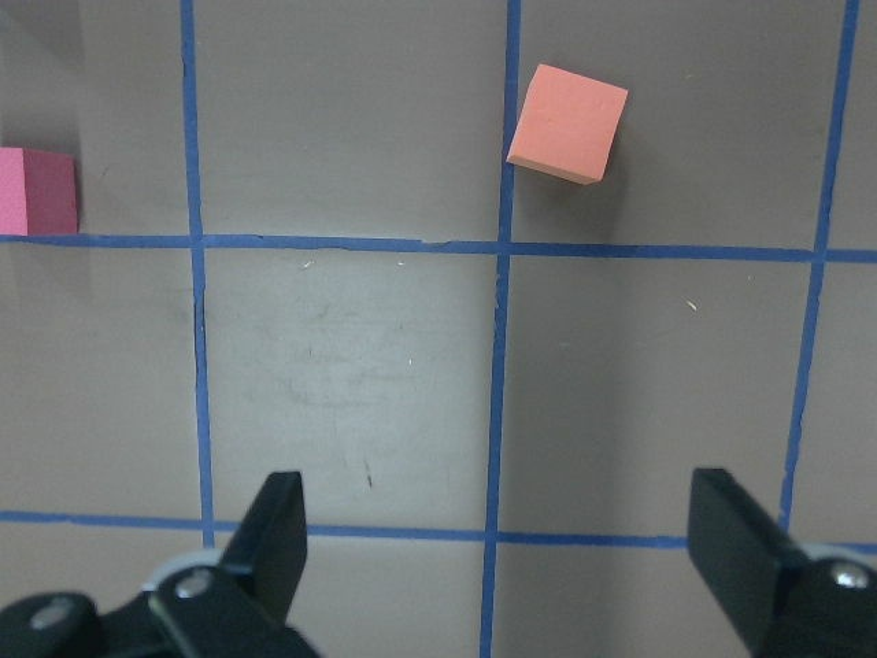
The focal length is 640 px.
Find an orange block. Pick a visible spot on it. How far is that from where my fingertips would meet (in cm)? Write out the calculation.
Where the fingertips would meet: pixel (495, 482), depth: about 15.9 cm
Orange block: pixel (567, 124), depth: about 41.8 cm
Forward = object depth - fingertip depth = 41.8 - 15.9 = 25.9 cm
Right of the fingertips: about 6.6 cm
Down from the fingertips: about -17.1 cm
Total distance = sqrt(forward^2 + right^2 + down^2) = sqrt(25.9^2 + 6.6^2 + (-17.1)^2) = 31.7 cm
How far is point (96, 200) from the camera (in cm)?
49.5
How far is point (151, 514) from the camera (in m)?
0.544
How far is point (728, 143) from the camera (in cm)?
47.4
